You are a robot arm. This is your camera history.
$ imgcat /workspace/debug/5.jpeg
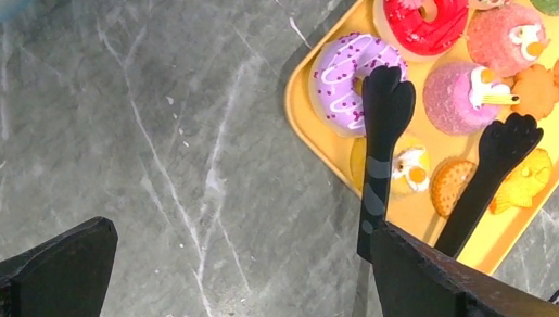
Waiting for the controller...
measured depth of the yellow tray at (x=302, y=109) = 330 mm
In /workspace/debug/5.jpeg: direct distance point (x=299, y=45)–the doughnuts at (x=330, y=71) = 41 mm
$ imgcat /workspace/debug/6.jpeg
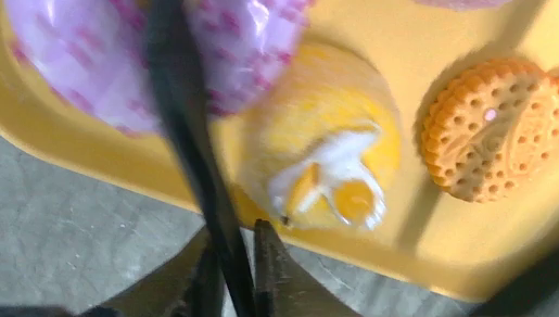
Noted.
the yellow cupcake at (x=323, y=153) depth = 122 mm
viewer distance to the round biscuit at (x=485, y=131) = 151 mm
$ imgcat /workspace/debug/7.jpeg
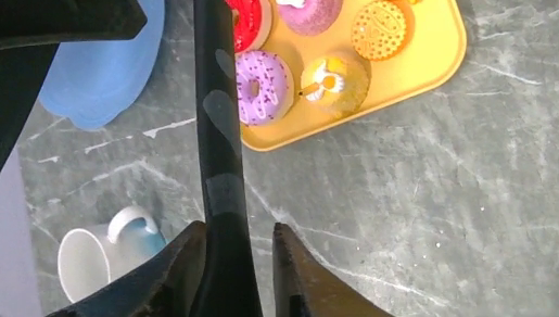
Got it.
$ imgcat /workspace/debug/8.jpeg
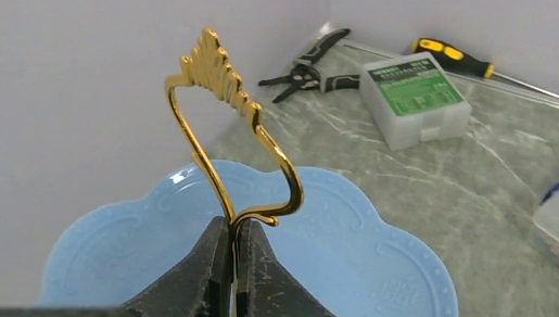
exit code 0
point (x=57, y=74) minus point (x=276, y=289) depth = 252 mm
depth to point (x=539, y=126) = 526 mm
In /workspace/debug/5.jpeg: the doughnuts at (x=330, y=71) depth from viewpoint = 304 mm
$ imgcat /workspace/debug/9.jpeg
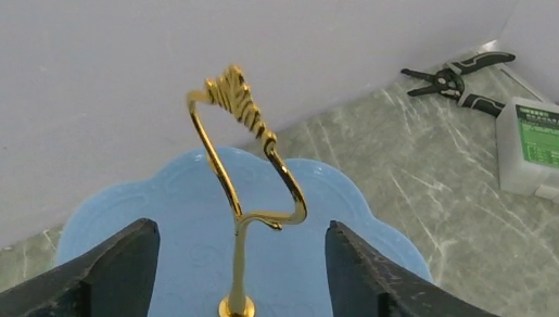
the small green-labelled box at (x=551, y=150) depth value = 482 mm
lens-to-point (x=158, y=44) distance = 363 mm
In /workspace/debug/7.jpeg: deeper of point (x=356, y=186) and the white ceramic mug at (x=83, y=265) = the white ceramic mug at (x=83, y=265)
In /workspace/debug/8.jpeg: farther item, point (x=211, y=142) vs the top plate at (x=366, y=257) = point (x=211, y=142)
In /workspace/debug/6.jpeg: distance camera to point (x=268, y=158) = 126 mm
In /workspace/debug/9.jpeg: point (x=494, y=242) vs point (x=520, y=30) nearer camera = point (x=494, y=242)
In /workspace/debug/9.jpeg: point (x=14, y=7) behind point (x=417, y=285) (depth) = 191 mm
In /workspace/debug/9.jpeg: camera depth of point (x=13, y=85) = 318 mm
